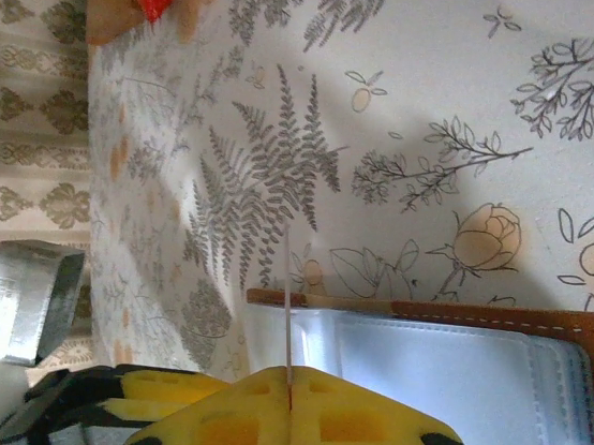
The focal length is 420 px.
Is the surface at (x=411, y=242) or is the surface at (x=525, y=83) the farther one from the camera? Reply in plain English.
Looks like the surface at (x=411, y=242).

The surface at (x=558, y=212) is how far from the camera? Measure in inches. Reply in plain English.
Roughly 3.7 inches.

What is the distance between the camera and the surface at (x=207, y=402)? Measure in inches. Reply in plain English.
About 2.9 inches from the camera.

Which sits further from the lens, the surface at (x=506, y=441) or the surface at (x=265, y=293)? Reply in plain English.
The farther one is the surface at (x=265, y=293).

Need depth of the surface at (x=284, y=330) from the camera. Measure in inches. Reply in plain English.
It's roughly 6.6 inches from the lens.

